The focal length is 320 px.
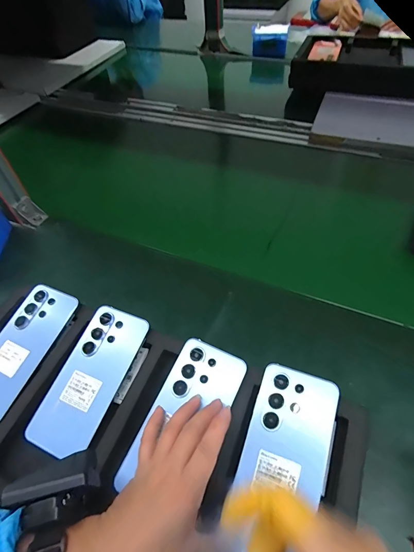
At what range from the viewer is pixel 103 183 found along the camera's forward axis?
1332 mm

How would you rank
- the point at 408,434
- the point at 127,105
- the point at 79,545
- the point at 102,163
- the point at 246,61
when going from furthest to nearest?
the point at 102,163
the point at 246,61
the point at 127,105
the point at 408,434
the point at 79,545

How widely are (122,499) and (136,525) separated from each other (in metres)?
0.03

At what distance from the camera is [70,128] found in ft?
3.52

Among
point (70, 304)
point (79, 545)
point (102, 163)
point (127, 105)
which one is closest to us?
point (79, 545)

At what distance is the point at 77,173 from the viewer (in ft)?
4.06

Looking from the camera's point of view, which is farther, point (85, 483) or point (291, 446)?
point (291, 446)

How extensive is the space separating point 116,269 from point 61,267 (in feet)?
0.32

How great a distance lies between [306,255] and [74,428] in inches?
22.59

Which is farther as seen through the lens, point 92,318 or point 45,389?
point 92,318

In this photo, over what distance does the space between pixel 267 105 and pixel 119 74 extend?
2.124 ft

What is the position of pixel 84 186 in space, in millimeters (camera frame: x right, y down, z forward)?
(-504, -368, 1299)

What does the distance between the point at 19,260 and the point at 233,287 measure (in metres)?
0.37

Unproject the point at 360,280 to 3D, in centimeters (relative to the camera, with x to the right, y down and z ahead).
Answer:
(33.2, 0.9, 68.1)

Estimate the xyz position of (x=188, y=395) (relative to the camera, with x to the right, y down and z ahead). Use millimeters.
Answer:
(-21, 131, 347)

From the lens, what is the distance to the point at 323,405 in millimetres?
324

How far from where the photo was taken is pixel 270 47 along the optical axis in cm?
108.6

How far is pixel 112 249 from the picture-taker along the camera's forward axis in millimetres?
526

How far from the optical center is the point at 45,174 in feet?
3.81

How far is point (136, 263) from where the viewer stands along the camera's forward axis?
1.673 ft

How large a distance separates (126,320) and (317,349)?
0.25 metres

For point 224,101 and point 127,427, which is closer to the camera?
point 127,427

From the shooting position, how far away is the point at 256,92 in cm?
121.7
